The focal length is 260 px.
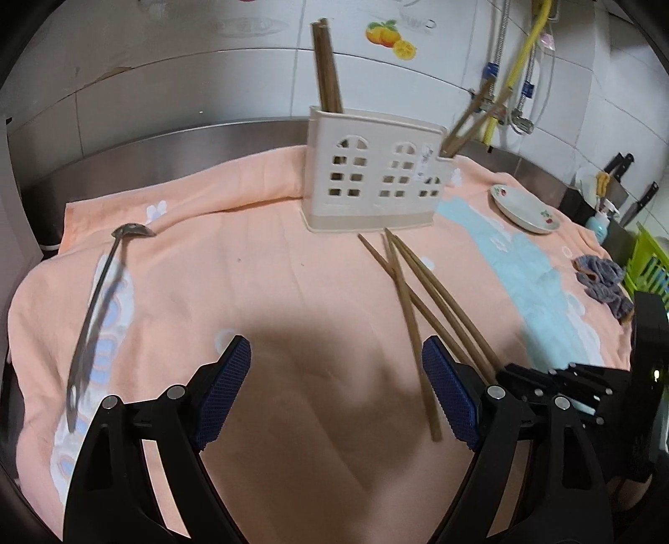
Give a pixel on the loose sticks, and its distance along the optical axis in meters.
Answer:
(417, 301), 0.240 meters

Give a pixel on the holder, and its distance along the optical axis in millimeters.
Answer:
(373, 180), 279 millimeters

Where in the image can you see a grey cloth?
(601, 281)

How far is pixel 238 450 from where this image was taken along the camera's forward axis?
12.5 cm

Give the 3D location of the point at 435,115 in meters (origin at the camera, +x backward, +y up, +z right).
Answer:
(-0.404, 0.299, 0.190)

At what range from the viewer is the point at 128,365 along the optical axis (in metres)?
0.145

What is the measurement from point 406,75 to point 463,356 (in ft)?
1.393

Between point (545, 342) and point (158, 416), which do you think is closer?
point (158, 416)

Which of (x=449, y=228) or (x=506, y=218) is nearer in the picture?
(x=449, y=228)

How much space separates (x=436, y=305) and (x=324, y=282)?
0.115m

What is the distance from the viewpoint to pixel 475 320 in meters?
0.233

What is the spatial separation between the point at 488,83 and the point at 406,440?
0.329m

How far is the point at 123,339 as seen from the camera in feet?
0.520

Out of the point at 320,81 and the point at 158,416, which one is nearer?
the point at 158,416

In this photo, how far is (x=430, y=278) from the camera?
0.272 meters

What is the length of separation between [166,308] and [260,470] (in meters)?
0.158

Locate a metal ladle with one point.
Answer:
[85,332]

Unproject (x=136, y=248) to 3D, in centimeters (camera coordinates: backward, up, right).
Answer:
(-22.2, 2.5, -22.2)

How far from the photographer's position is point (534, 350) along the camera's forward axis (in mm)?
208

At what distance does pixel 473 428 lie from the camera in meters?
0.060

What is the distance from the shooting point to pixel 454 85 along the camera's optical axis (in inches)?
14.46
